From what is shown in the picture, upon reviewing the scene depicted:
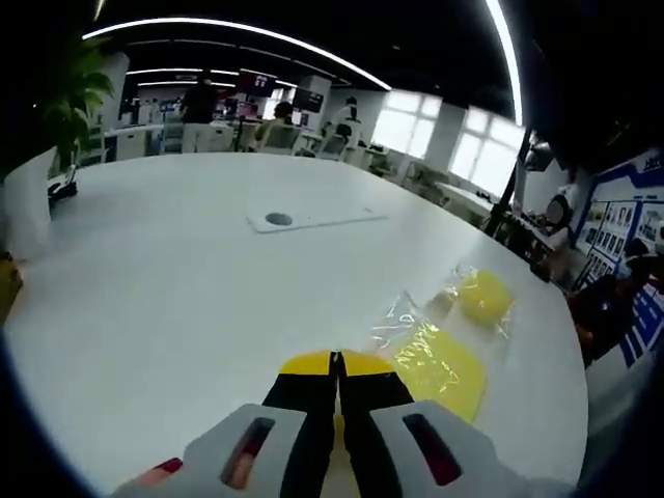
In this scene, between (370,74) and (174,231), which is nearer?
(174,231)

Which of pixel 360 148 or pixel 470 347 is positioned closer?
pixel 470 347

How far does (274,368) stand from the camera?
5.11 inches

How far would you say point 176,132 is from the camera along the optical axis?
1.80m

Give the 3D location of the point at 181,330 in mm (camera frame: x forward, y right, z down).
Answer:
(126, -117, 61)

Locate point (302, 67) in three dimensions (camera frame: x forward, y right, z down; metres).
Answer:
(4.542, -0.951, -5.071)

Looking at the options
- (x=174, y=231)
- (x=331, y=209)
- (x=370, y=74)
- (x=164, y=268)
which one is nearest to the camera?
(x=164, y=268)

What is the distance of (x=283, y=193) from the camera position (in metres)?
0.43

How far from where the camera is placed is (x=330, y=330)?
0.17 metres

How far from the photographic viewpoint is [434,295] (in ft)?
0.84

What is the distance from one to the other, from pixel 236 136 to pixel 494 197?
4.99m

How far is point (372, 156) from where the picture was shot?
449.3cm

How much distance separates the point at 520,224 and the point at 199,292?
0.96 metres

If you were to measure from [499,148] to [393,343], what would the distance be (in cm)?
513.1

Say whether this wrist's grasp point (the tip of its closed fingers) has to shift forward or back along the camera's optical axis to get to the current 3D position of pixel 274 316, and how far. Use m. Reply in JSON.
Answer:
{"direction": "forward", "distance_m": 0.046}

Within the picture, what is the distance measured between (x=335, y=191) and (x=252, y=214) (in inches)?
10.82

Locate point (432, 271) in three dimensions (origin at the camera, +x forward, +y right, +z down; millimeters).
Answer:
(310, 145, 33)

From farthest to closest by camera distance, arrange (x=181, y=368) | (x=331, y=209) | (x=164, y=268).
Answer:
(x=331, y=209) → (x=164, y=268) → (x=181, y=368)

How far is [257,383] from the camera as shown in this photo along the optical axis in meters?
0.12

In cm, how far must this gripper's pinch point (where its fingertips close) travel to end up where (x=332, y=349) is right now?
4.3

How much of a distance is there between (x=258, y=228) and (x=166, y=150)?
2778mm

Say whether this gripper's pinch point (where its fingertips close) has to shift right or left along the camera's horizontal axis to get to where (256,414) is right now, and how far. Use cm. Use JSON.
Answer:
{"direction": "left", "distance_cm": 2.1}

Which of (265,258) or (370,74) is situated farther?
(370,74)

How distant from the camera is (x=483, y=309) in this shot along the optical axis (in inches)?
8.46

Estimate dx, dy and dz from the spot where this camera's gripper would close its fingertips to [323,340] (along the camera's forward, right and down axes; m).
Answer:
(0.038, -0.008, 0.022)

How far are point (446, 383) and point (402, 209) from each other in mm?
519

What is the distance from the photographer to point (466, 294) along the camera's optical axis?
233mm
